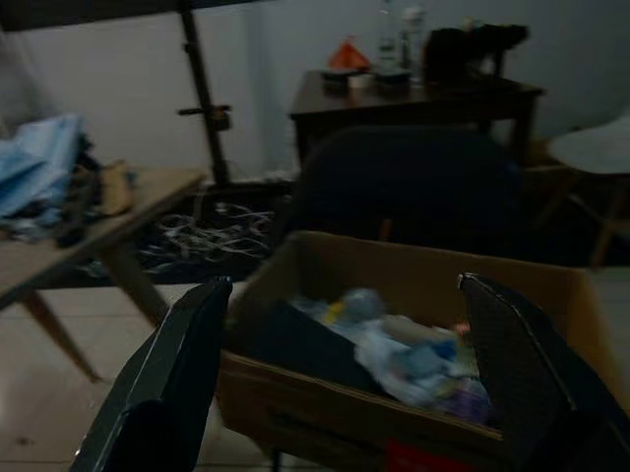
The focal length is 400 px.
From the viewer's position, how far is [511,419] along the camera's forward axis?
3.28 inches

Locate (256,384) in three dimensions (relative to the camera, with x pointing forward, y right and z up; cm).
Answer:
(45.1, -6.2, -16.8)

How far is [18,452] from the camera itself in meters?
1.051

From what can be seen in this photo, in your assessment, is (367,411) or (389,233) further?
(389,233)

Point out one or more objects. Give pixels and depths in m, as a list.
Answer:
- box (325, 403): 0.412 m

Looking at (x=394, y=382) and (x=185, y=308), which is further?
(x=394, y=382)

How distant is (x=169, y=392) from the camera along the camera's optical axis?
69 millimetres

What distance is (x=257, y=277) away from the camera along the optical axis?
0.635 m

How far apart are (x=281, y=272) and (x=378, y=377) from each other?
9.72 inches

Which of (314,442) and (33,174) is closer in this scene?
(314,442)

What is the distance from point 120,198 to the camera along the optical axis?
548 mm

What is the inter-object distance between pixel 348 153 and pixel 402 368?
0.412 meters

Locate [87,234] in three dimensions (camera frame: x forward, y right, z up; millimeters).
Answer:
(498, -275, -1)

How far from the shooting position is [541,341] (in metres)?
0.077

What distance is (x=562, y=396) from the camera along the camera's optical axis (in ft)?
0.223

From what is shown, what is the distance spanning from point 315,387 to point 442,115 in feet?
3.004

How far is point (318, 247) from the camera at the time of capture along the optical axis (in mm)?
734

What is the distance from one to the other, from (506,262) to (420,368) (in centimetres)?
20.7
